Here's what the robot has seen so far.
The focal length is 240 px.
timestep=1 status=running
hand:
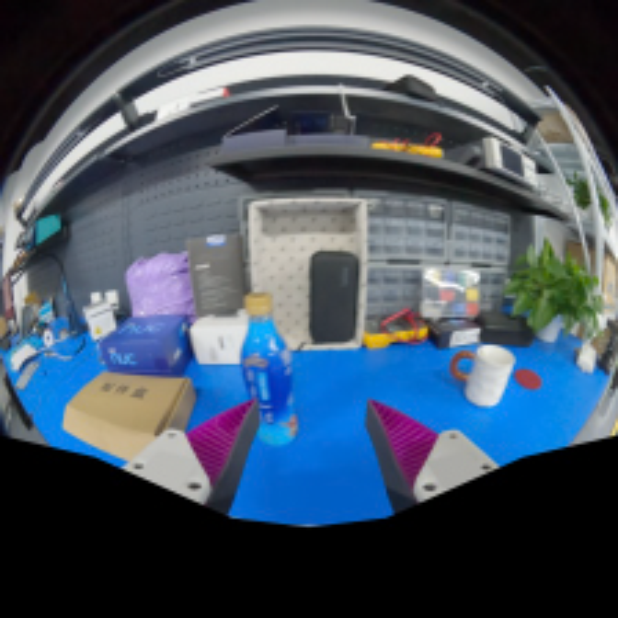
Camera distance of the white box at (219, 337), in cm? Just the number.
50.8

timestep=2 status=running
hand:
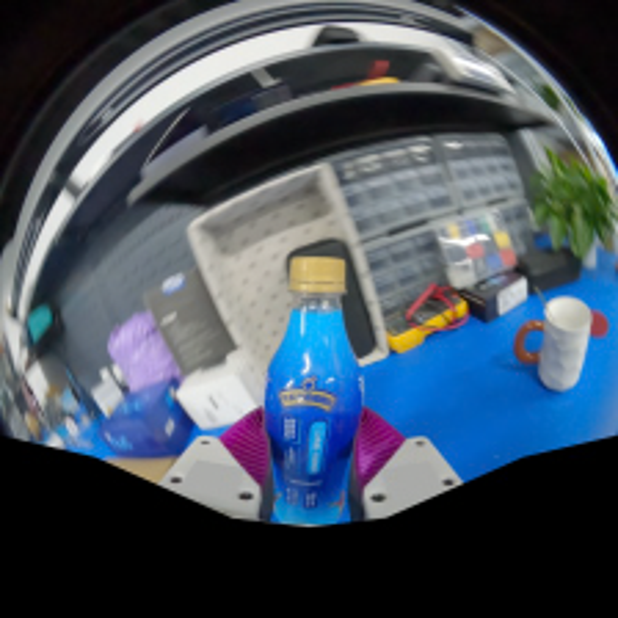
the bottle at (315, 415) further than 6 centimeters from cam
Yes.

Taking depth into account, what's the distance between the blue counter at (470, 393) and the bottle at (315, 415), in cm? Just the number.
26.4

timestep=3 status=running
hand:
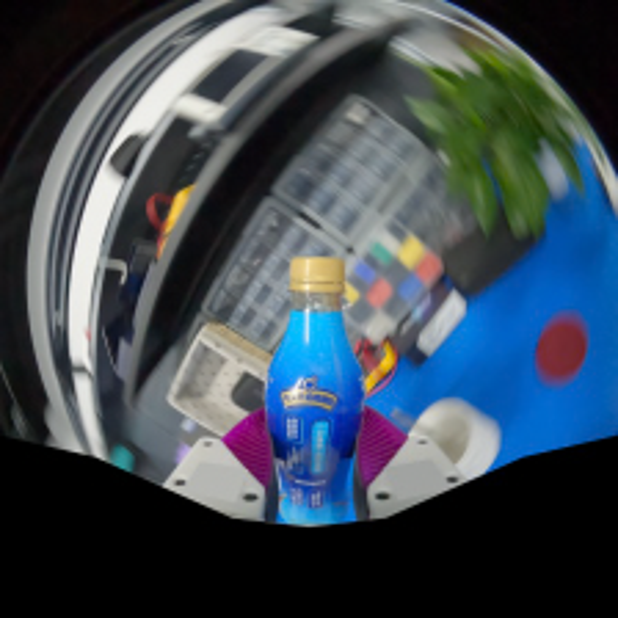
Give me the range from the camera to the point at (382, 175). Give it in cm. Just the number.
38.7

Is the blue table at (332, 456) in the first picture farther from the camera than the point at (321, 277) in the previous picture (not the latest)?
Yes.

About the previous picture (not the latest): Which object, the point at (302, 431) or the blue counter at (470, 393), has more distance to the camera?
blue counter at (470, 393)

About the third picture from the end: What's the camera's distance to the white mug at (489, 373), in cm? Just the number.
30.1

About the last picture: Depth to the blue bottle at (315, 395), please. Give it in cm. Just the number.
9.9

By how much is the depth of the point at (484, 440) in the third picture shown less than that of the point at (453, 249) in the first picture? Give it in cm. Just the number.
43.5

